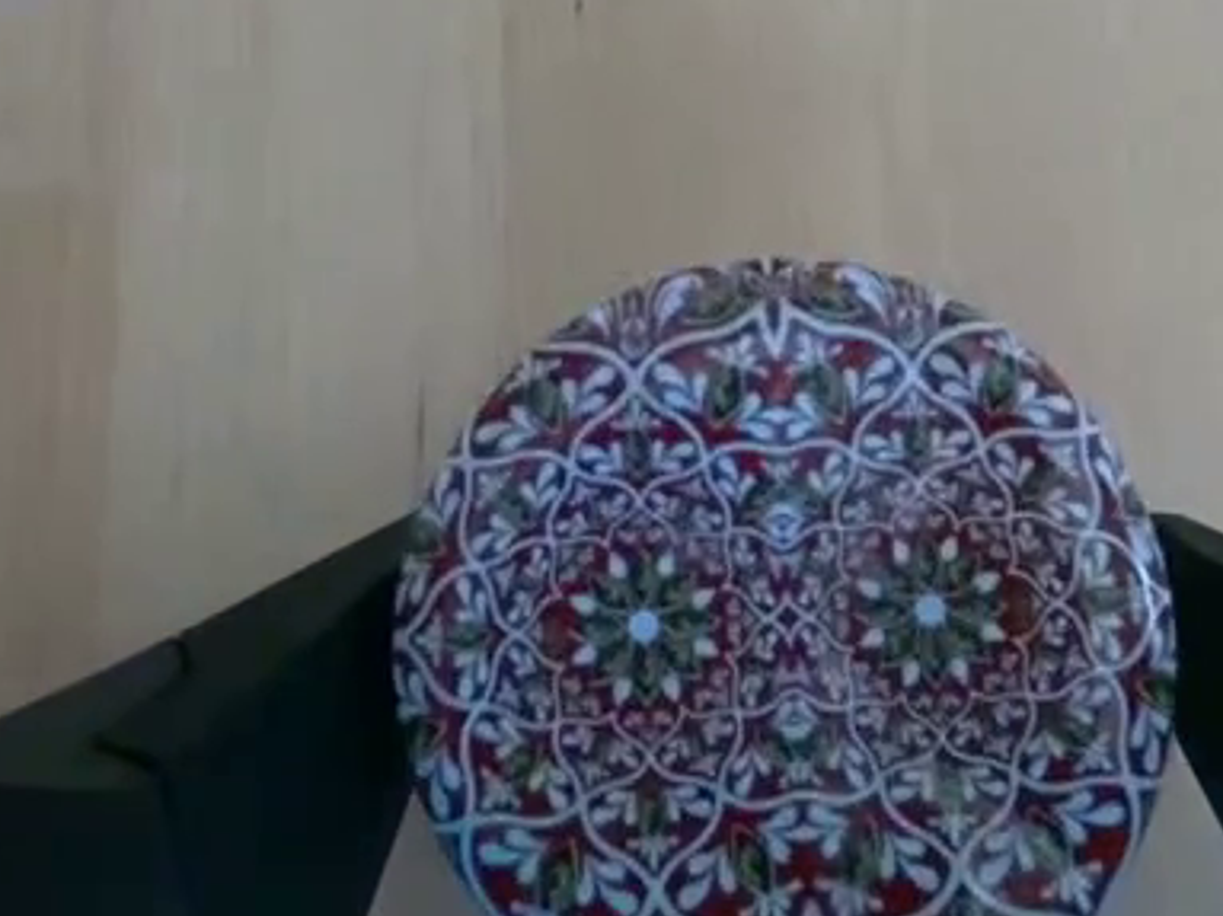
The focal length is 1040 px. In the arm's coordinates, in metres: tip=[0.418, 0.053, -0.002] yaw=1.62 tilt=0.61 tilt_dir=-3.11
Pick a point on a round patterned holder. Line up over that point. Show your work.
Round patterned holder: at (783, 608)
Where the gripper would land: (812, 557)
Gap right in the image ~ -0.005 m
Gap up in the image ~ -0.006 m
Image right, in the arm's axes = (cos(yaw), sin(yaw)) = (cos(1.62), sin(1.62)) = (-0.049, 0.999)
Image up, in the arm's axes = (-sin(yaw), cos(yaw)) = (-0.999, -0.049)
Move = gap right * image right + gap up * image up = -0.005 * (-0.049, 0.999) + (-0.006) * (-0.999, -0.049) = (0.006, -0.005) m
Goal = tip + move = (0.418, 0.053) + (0.006, -0.005) = (0.424, 0.048) m
Length of the move = sqrt(0.006**2 + (-0.005)**2) = 0.008 m
Lined up to begin with (within 0.02 m)? 0.008 < 0.02, so yes
